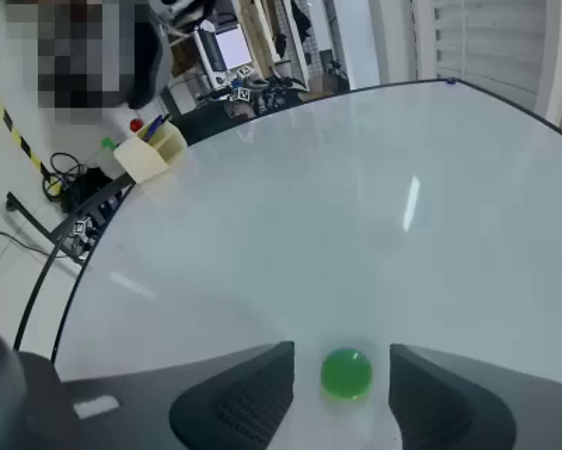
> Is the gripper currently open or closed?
Open
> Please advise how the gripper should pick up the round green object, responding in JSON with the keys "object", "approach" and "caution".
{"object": "round green object", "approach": "Centre the fingers on either side of it and close them gently around its edges.", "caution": "Avoid scraping the fingertips against the white surface."}
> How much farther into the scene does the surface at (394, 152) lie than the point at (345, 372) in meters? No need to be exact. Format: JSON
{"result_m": 0.12}
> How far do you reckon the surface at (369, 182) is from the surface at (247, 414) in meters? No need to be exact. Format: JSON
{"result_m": 0.19}
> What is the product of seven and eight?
Fifty-six
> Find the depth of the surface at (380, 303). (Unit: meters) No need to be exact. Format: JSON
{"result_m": 0.11}
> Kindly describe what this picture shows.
A robotic gripper with dark fingers is positioned around a small round green object on a glossy white surface, with a cluttered workspace in the background.
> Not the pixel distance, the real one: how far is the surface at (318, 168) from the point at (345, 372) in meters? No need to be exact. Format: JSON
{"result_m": 0.20}
